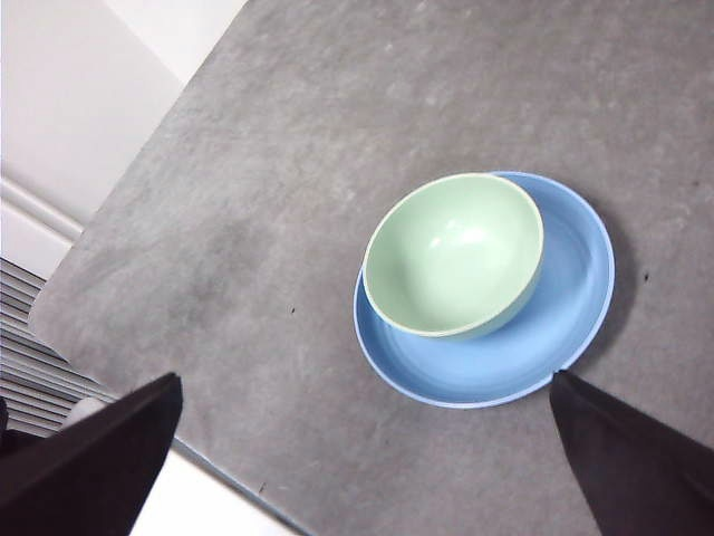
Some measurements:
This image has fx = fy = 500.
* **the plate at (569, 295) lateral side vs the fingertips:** Right
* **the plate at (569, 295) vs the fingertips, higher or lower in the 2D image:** Higher
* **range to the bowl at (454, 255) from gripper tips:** 307 mm
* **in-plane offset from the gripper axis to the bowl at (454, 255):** 74 mm to the right, then 71 mm down
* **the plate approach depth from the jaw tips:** 223 mm
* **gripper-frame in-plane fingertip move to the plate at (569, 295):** 144 mm to the right, then 77 mm down
